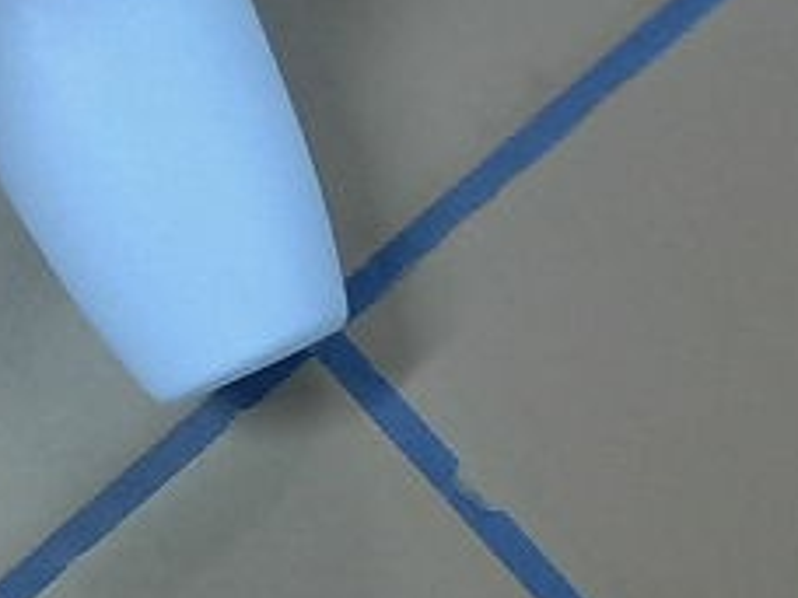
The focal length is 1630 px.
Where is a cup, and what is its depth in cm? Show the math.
Location: (106, 68)
Edge pixels: (19, 210), (286, 96)
Span in the image = √((286 − 19)² + (210 − 96)²) = 290 px
Actual span ≈ 7.0 cm
Depth = focal length × actual span ÷ span in the image = 1630 × 7.0 ÷ 290 = 39.3 cm
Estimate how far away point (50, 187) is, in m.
0.385
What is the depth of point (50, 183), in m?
0.385
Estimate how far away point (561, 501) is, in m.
0.447
